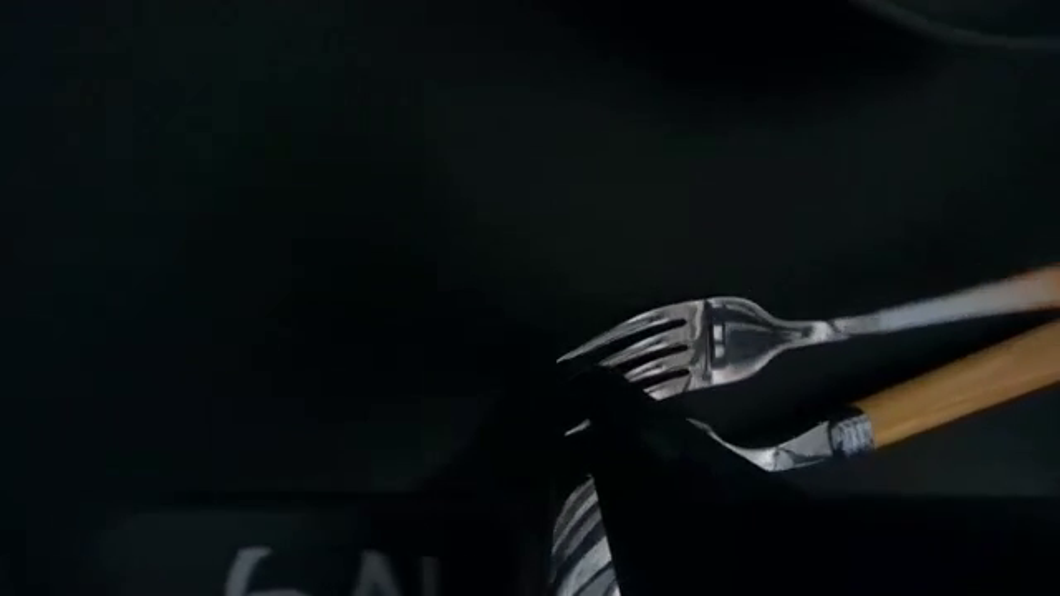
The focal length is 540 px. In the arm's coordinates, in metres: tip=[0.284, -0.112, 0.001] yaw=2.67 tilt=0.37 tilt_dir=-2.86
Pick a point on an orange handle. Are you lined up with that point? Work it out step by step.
Orange handle: at (984, 388)
Going straight down, the gripper lands at: (567, 385)
Error right in the picture ≈ 0.125 m
Error up in the picture ≈ -0.010 m
Picture right, in the arm's axes = (cos(yaw), sin(yaw)) = (cos(2.67), sin(2.67)) = (-0.891, 0.454)
Picture up, in the arm's axes = (-sin(yaw), cos(yaw)) = (-0.454, -0.891)
Move = error right × picture right + error up × picture up = 0.125 × (-0.891, 0.454) + (-0.010) × (-0.454, -0.891) = (-0.107, 0.066) m
New position = tip + move = (0.284, -0.112) + (-0.107, 0.066) = (0.177, -0.046) m
Distance to move = √((-0.107)² + 0.066²) = 0.126 m
Lined up (within 0.02 m)? 0.126 ≥ 0.02, so no
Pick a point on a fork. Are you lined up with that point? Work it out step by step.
Fork: at (708, 340)
Going straight down, the gripper lands at: (567, 385)
Error right in the picture ≈ 0.037 m
Error up in the picture ≈ 0.007 m
Picture right, in the arm's axes = (cos(yaw), sin(yaw)) = (cos(2.67), sin(2.67)) = (-0.891, 0.454)
Picture up, in the arm's axes = (-sin(yaw), cos(yaw)) = (-0.454, -0.891)
Move = error right × picture right + error up × picture up = 0.037 × (-0.891, 0.454) + 0.007 × (-0.454, -0.891) = (-0.036, 0.011) m
New position = tip + move = (0.284, -0.112) + (-0.036, 0.011) = (0.248, -0.101) m
Distance to move = √((-0.036)² + 0.011²) = 0.038 m
Lined up (within 0.02 m)? 0.038 ≥ 0.02, so no
